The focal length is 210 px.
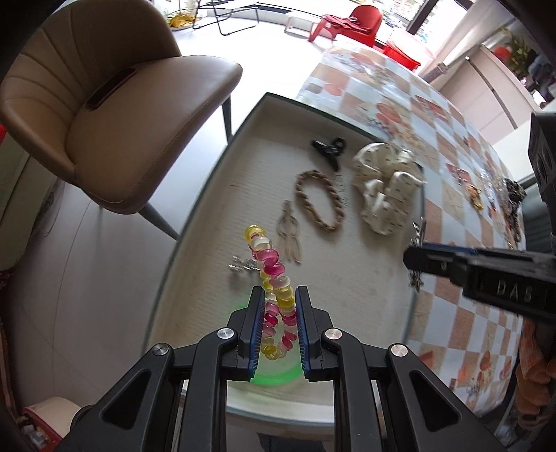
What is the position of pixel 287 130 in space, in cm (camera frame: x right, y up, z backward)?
(0.8, 12.4, -22.5)

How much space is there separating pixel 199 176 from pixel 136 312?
587mm

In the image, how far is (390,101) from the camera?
293mm

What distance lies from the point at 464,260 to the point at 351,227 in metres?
0.128

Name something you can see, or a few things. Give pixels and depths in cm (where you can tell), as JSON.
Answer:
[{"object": "orange sleeve", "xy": [528, 340]}, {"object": "grey tray", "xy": [215, 181], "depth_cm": 17.2}, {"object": "tan chair", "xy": [103, 94]}]

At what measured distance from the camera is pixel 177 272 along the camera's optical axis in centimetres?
15.4

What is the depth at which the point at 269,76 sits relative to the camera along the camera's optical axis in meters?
1.012

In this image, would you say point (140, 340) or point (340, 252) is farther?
point (140, 340)

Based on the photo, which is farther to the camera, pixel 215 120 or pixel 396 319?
pixel 215 120

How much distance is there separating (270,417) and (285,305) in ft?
0.359

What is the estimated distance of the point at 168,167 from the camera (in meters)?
0.361

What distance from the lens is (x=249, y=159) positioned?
208 millimetres

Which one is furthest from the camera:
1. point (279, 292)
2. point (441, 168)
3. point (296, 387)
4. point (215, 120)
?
point (215, 120)

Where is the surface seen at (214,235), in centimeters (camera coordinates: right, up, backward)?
(-5.8, 0.2, -18.4)

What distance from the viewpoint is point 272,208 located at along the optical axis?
7.79 inches

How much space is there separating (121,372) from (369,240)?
0.977m

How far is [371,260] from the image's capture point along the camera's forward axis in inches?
8.03

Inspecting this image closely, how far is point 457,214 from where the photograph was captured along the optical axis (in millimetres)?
259
